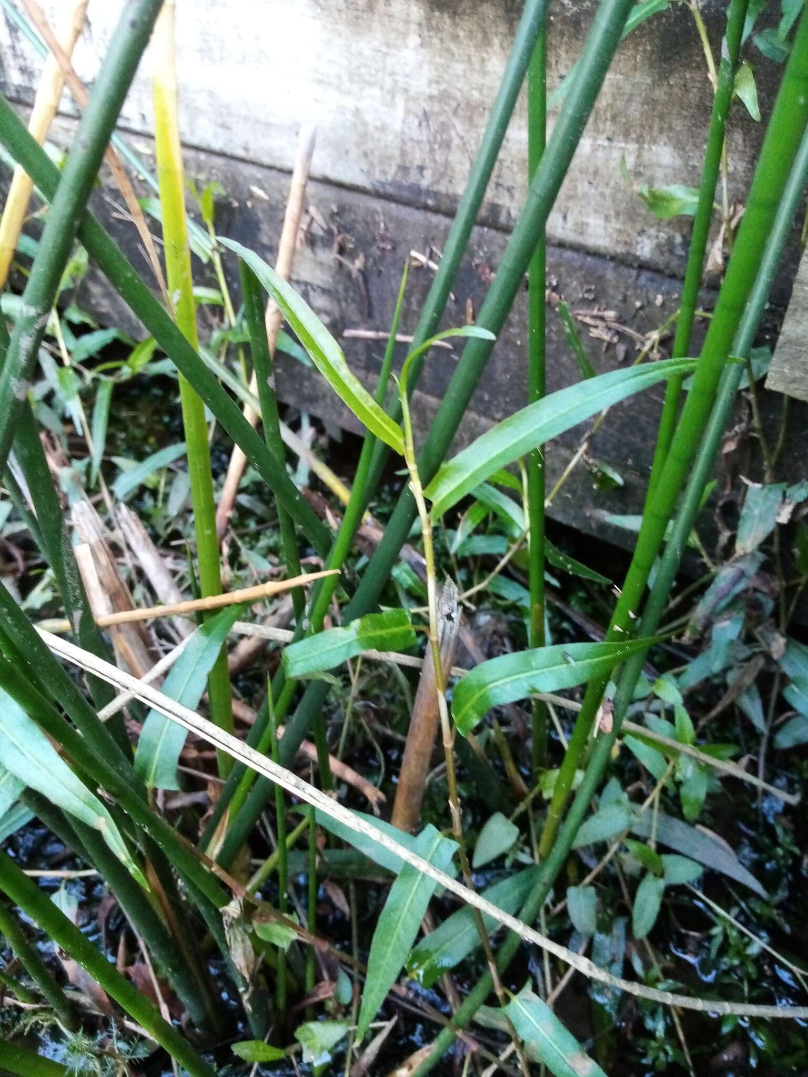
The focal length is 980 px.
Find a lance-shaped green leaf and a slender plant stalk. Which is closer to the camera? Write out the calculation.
Lance-shaped green leaf: pixel (541, 428), depth ≈ 33.8 cm
Slender plant stalk: pixel (537, 394), depth ≈ 43.4 cm
Comparison: 33.8 < 43.4
Closer to the camera: lance-shaped green leaf
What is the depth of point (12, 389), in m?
0.300
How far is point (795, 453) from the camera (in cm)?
58.7
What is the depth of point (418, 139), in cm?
62.1
